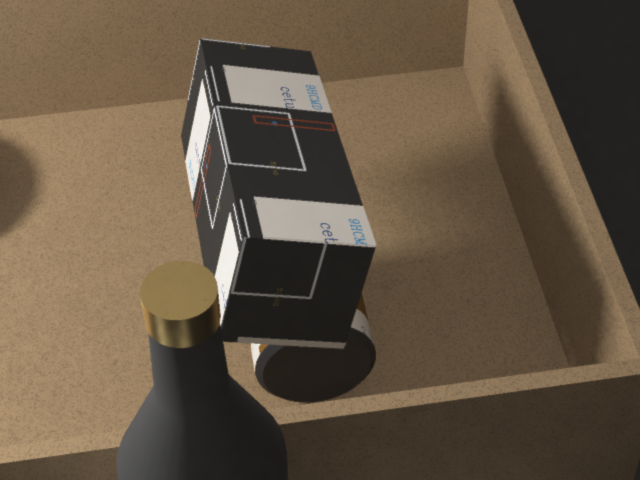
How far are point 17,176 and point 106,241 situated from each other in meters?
0.096

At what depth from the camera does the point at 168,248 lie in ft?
3.103

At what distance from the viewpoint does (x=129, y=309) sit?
91.0 cm

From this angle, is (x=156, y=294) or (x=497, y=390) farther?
(x=497, y=390)

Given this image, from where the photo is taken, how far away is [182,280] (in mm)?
533

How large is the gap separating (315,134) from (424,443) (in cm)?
19.0

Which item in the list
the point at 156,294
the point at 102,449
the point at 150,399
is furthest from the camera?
the point at 102,449

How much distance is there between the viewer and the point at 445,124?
1.026m

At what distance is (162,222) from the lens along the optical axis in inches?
37.89

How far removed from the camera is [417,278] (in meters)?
0.925

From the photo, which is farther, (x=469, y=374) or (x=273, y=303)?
(x=469, y=374)

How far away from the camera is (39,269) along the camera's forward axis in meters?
0.934

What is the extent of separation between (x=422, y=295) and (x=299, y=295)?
19.7 cm

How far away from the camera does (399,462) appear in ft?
2.459

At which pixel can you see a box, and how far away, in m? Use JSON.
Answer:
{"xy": [274, 197], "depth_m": 0.738}

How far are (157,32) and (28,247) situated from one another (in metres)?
0.184

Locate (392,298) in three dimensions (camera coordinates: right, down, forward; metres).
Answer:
(0.048, 0.039, 0.913)

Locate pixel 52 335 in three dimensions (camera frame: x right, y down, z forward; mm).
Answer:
(-174, 62, 896)
